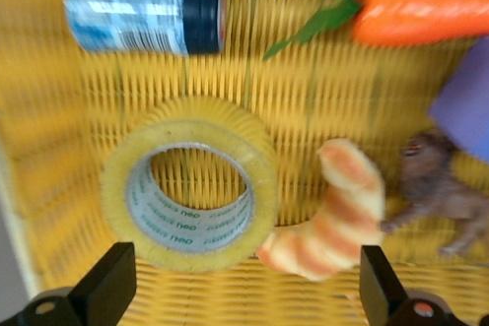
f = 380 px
If you push the tape sideways from its right side, as seen from the camera, does it move toward the gripper or away from the gripper?
away from the gripper
If horizontal pixel positions are counted from the image's right edge, is the tape's value larger or smaller than the gripper's?
larger
For someone facing the lens head-on, which arm, right or left, could reach the yellow basket near column 55, row 105 without crossing their body?
right
